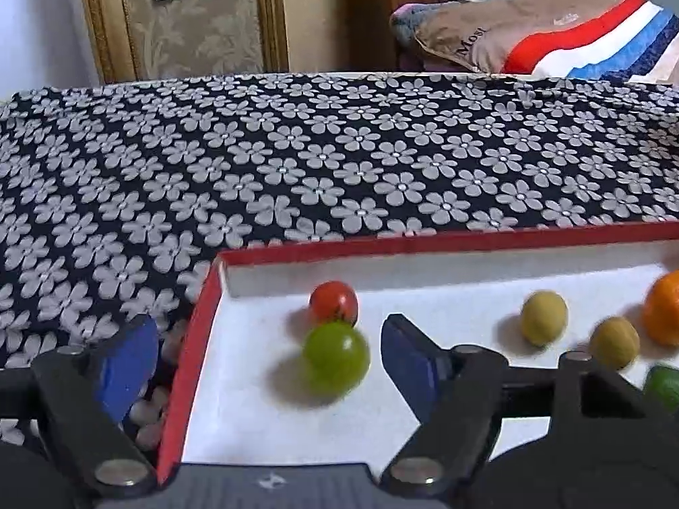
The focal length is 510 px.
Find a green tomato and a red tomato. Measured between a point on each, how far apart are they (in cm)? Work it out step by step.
Green tomato: pixel (337, 351), depth ≈ 21.7 cm
Red tomato: pixel (333, 300), depth ≈ 24.8 cm
Gap in the image plane ≈ 1.8 cm
Depth gap = 24.8 - 21.7 = 3.1 cm
Straight-line distance = √(gap in the image plane² + depth gap²) = √(1.8² + 3.1²) = 3.6 cm
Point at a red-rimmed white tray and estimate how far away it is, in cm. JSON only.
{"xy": [243, 403], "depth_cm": 22.8}
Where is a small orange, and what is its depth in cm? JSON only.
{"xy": [677, 300], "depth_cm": 20.1}
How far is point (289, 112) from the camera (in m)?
0.487
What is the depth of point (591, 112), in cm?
45.1
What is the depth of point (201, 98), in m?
0.544
